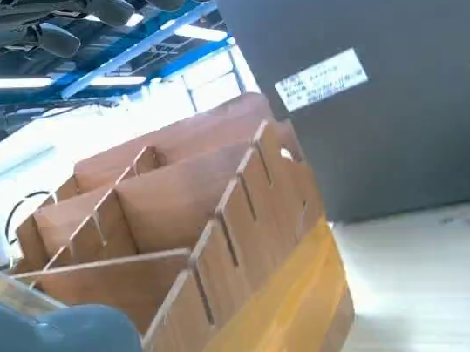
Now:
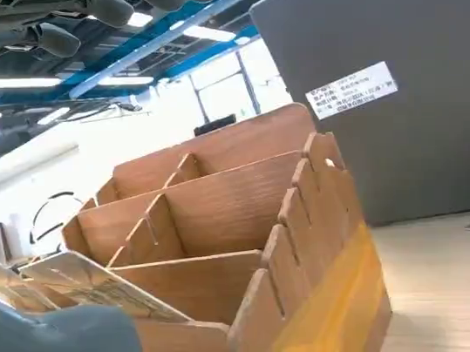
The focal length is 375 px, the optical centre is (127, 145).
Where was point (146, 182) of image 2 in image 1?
[105, 178]
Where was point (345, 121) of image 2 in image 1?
[314, 113]
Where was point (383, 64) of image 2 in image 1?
[352, 52]
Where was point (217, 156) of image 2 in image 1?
[174, 149]
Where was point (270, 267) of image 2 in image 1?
[198, 267]
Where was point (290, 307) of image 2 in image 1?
[223, 312]
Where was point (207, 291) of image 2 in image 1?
[138, 295]
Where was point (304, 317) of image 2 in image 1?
[241, 324]
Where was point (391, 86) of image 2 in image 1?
[361, 76]
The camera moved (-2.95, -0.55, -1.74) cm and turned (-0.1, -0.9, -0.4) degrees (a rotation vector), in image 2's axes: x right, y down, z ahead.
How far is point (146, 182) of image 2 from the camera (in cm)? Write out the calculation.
Match in image 1: (105, 178)
Lens distortion: small
Without the rotation = (105, 178) rotated by (0.1, 0.9, 0.4) degrees = (111, 177)
Shift in x = 111 - 146 = -35 px
Pixels from centre = 111 - 127 = -16 px
Depth = (focal length * move right - pixels from centre * move ahead) / shift = (375 * (-2.95) - (-16) * (-1.74)) / (-35) = (-1106.25 - 27.84) / (-35) = -1134.09 / (-35) = 32.4 cm
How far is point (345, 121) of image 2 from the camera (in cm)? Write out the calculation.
Match in image 1: (314, 113)
Lens distortion: small
Without the rotation = (314, 113) rotated by (0.1, 0.9, 0.4) degrees = (322, 113)
Shift in x = 322 - 345 = -23 px
Pixels from centre = 322 - 127 = 195 px
Depth = (focal length * move right - pixels from centre * move ahead) / shift = (375 * (-2.95) - 195 * (-1.74)) / (-23) = (-1106.25 - (-339.3)) / (-23) = -766.95 / (-23) = 33.3 cm
